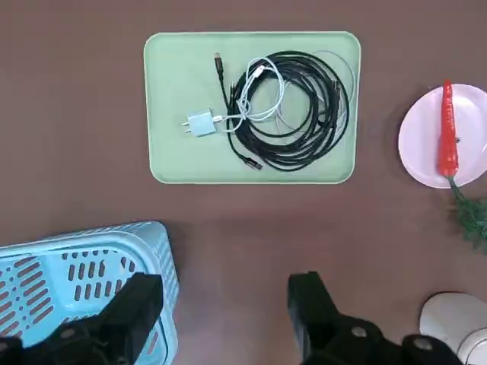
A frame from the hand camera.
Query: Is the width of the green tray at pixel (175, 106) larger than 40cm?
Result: no
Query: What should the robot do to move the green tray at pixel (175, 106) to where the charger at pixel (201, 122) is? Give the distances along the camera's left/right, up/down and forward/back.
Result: right 4.7cm / down 3.0cm / forward 0.2cm
